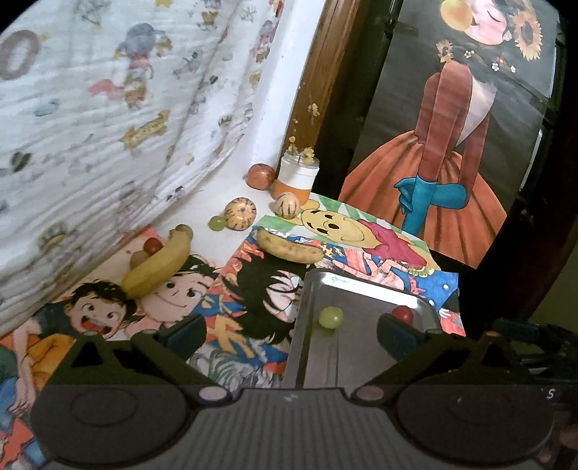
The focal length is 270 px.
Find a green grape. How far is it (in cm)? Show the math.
Position in the image: (331, 317)
Endpoints: (318, 318), (342, 318)
Size in pixels = 342 - 318 = 24 px
Actual size ≈ 2.8 cm
Distance from the camera = focal length * actual size / size in pixels = 270 * 2.8 / 24 = 31.5 cm
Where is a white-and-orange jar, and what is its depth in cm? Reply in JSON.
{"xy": [296, 177], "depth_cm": 53.9}
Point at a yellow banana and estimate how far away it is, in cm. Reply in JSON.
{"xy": [159, 268], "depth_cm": 26.2}
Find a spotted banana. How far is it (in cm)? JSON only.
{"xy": [289, 247], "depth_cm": 38.1}
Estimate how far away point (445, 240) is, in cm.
82.3
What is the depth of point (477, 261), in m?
0.820
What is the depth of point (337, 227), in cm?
55.3
